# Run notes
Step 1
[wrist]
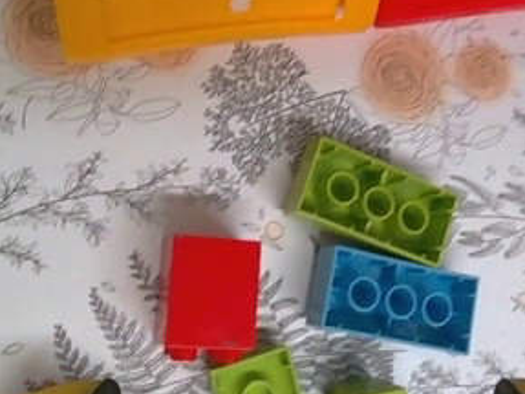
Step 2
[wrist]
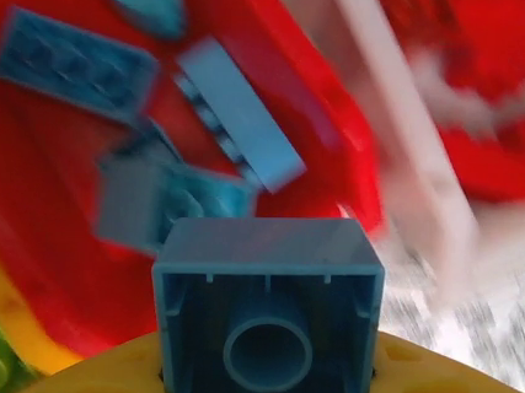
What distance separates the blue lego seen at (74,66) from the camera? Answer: 205mm.
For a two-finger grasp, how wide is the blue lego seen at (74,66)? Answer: 31mm.
